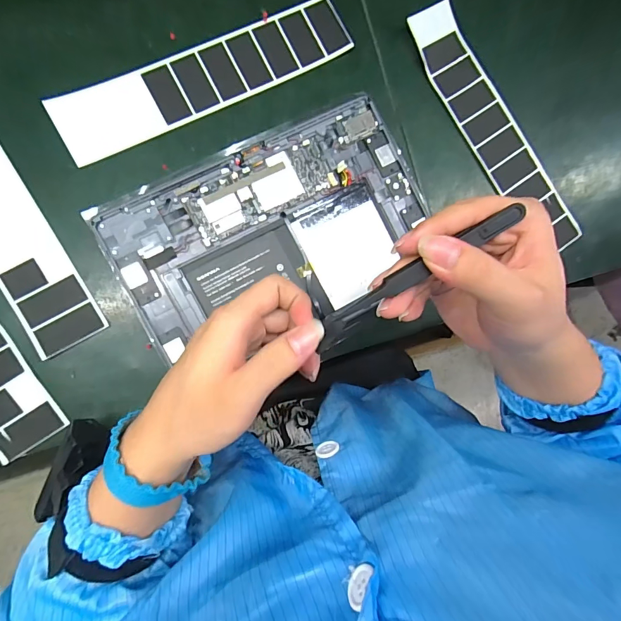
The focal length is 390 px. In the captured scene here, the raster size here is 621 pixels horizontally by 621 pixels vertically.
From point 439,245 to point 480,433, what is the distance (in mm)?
189

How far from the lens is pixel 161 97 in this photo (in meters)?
0.336

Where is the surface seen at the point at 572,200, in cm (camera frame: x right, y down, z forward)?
(26.8, -11.3, 39.4)

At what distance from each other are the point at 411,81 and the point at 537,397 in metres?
0.304

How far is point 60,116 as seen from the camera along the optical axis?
319mm

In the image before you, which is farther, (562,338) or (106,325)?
(106,325)

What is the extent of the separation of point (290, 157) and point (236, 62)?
0.108 meters

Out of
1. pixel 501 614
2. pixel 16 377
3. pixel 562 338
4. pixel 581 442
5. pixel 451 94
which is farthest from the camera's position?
pixel 451 94

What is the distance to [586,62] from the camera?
0.399 metres

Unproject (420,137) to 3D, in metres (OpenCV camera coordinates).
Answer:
(0.106, -0.166, 0.371)

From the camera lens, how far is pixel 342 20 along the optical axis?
36.1 cm

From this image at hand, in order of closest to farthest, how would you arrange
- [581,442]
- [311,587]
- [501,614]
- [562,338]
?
[501,614] < [311,587] < [562,338] < [581,442]

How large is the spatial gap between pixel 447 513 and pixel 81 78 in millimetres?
425

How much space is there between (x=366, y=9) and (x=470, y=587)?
45.4 centimetres

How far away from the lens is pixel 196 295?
0.313 meters

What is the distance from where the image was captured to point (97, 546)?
224mm

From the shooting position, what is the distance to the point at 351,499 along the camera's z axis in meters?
0.260

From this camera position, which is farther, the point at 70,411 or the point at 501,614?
the point at 70,411

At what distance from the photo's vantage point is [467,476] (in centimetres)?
23.1

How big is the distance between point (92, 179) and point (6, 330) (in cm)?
14.3

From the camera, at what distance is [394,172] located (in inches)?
13.40

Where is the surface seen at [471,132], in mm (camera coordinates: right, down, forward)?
(157, -173, 375)

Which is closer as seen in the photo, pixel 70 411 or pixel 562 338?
pixel 562 338
